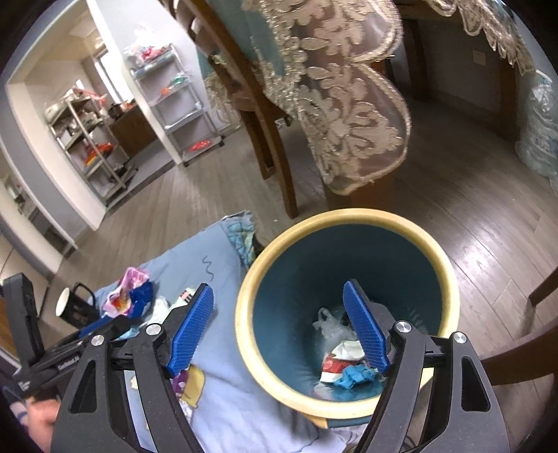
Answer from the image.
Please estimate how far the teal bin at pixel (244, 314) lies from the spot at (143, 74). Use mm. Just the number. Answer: 1552
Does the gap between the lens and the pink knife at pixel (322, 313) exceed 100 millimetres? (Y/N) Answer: Not in frame
